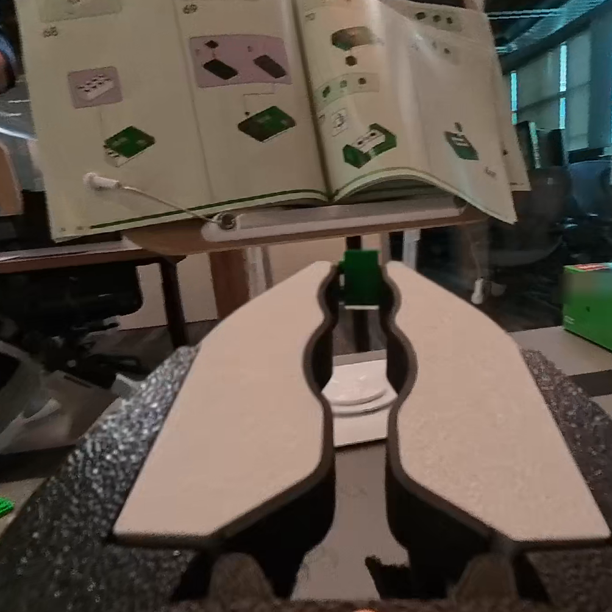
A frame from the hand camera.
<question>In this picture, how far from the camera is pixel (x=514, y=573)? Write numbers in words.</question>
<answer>Two inches.</answer>
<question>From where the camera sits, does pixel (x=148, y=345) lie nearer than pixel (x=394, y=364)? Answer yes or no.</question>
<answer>No.</answer>
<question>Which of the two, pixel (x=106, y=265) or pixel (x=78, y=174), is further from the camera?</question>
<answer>Pixel (x=106, y=265).</answer>
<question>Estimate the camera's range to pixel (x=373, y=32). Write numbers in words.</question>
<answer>Fifteen inches.</answer>
